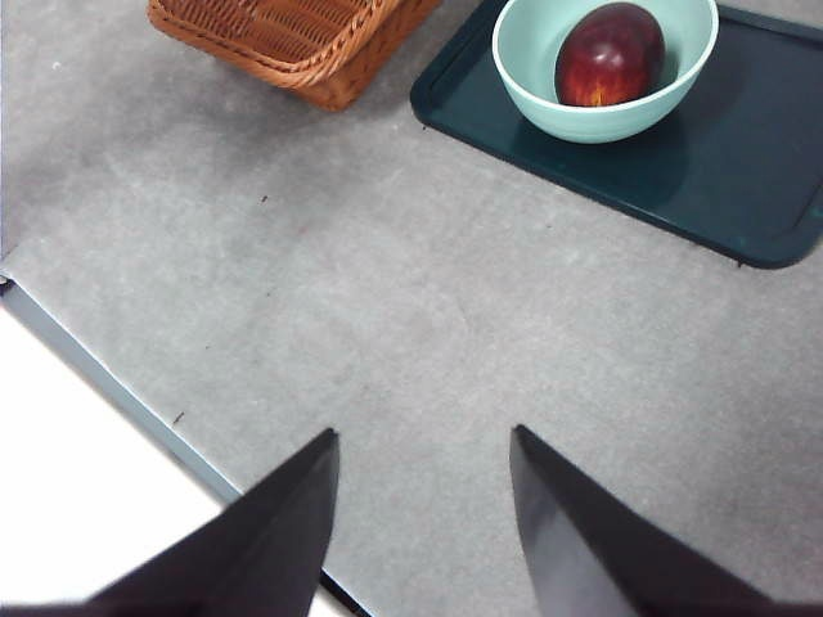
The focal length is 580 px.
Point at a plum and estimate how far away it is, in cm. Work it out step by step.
Pixel: (610, 54)
Edges: (560, 54), (662, 54)
Span in the image = 662 - 560 = 102 px
Actual span ~ 5.5 cm
Depth = focal length * actual span / span in the image = 580 * 5.5 / 102 = 31.3 cm
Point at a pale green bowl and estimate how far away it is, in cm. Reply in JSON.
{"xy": [605, 118], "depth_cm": 30.3}
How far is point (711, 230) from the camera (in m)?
0.315
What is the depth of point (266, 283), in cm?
37.6
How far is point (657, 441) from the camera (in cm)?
28.2
